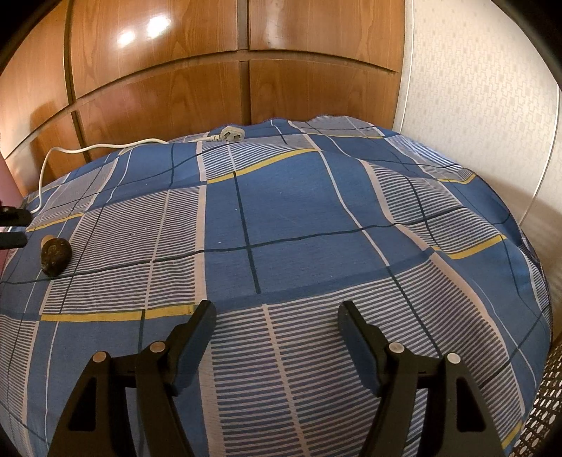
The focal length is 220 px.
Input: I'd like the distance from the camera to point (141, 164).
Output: 25.7 cm
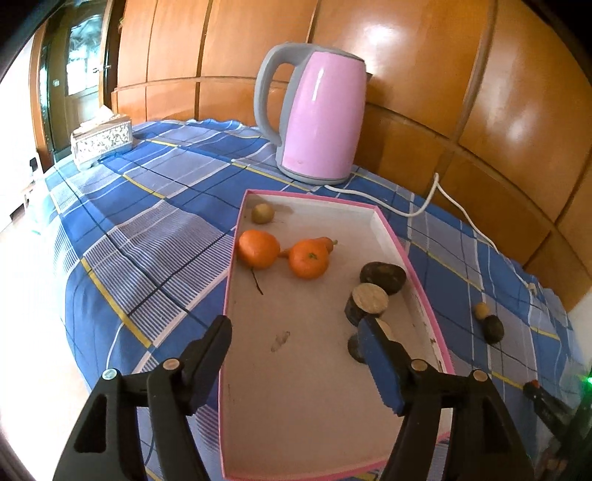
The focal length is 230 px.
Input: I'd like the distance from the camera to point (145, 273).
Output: 19.2 cm
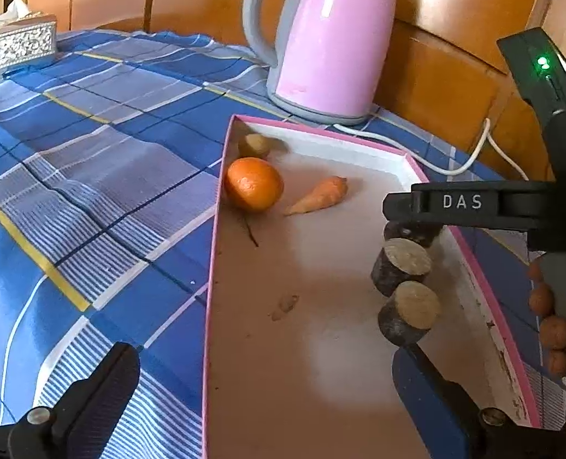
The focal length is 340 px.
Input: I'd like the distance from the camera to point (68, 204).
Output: 20.1 cm
